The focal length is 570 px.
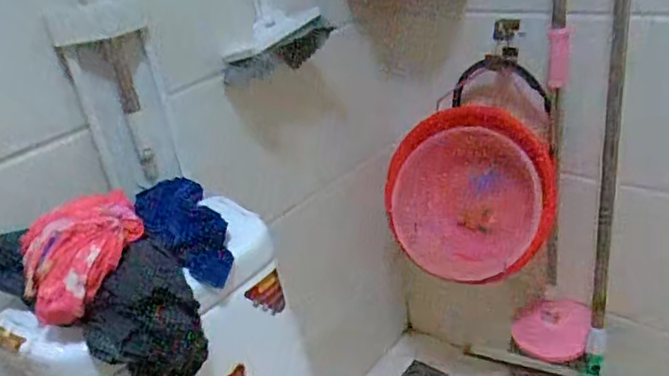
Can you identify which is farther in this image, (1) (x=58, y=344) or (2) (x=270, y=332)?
(2) (x=270, y=332)

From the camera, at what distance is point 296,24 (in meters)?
0.93

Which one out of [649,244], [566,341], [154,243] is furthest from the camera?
[566,341]

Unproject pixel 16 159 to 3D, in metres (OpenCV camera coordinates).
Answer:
(-0.427, -0.038, 0.763)

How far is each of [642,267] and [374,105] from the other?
56.8cm

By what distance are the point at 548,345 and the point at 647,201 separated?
34.8 cm

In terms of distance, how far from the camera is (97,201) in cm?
64.0

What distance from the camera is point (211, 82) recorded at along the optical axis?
3.157 feet

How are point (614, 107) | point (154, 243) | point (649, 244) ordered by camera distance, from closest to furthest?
point (154, 243) → point (614, 107) → point (649, 244)

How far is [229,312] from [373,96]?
0.48 metres

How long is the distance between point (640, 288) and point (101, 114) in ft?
3.15

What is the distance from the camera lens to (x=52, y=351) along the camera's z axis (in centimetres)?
60.3

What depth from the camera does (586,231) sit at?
43.64 inches

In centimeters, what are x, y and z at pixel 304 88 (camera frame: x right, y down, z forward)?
(-5.8, -18.8, 107.7)

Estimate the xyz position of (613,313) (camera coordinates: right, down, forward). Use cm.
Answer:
(52.2, 23.5, 106.4)

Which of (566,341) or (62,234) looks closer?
(62,234)

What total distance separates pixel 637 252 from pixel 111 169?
2.909 ft

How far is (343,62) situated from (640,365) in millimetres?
807

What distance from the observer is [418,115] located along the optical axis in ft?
3.78

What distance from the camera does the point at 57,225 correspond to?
582mm

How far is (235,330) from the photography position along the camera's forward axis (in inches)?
35.21

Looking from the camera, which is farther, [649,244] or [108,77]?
[649,244]

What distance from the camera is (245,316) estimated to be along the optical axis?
0.89 metres
